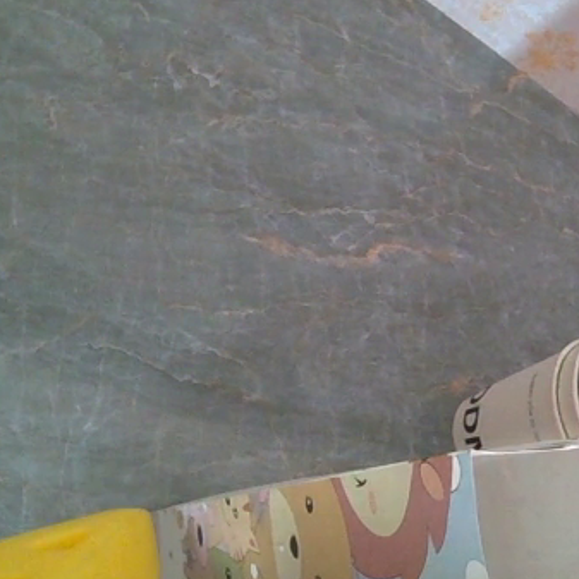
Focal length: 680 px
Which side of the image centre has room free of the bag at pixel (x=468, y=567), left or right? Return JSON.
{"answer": "left"}

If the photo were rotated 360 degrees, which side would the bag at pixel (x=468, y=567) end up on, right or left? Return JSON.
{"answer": "right"}

